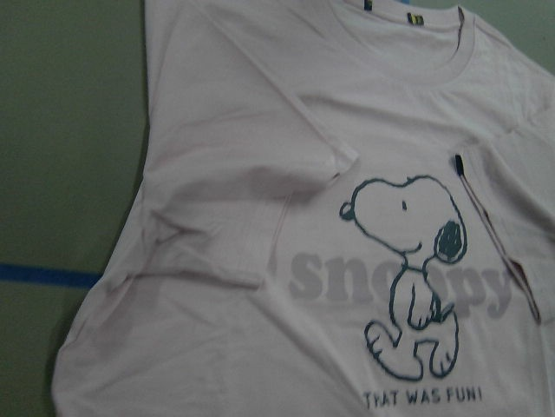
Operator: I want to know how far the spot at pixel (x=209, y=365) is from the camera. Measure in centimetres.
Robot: 25.9 centimetres
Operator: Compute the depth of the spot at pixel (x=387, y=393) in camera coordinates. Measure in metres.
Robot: 0.295 metres
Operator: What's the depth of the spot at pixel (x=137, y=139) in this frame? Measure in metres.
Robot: 0.277 metres
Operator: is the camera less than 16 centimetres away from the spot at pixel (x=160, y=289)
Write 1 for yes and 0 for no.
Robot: 0
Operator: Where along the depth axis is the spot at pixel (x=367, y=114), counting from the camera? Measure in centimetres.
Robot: 34.6 centimetres
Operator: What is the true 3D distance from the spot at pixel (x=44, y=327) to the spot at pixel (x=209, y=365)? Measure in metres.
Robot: 0.100 metres
